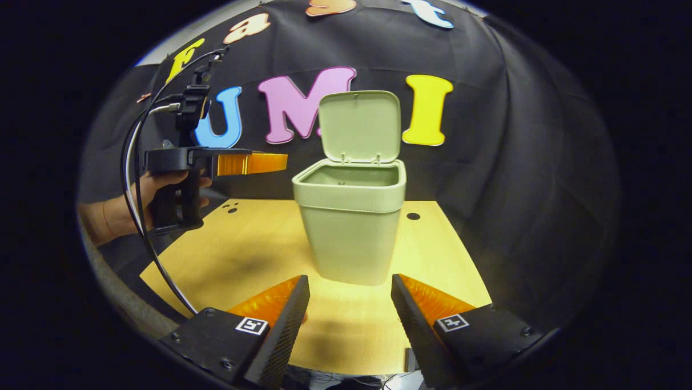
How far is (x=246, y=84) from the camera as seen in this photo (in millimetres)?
501

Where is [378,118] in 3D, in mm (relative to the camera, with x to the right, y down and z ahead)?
(73, -197, 378)

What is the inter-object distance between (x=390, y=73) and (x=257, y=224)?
791 mm

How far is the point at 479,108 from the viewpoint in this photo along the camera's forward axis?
1.496 feet

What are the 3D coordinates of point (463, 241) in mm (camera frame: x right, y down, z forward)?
(575, 249, 744)

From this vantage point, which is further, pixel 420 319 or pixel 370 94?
pixel 370 94

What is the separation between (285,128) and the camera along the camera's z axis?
2.002ft

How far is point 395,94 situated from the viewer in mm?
496

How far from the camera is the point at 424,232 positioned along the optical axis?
21.97 inches

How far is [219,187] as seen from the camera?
86.1 centimetres

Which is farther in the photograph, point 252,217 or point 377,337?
point 252,217

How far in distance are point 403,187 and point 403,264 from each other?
27.2cm

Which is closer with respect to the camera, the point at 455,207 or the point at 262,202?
the point at 455,207

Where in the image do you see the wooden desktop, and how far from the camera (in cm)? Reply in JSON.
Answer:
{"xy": [250, 253], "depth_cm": 50.8}

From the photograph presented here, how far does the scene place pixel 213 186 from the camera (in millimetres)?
861

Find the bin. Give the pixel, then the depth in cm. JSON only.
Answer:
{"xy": [350, 230], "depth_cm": 30.3}

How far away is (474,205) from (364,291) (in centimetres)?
64.7

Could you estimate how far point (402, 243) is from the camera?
0.51m

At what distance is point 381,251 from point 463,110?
59.3cm
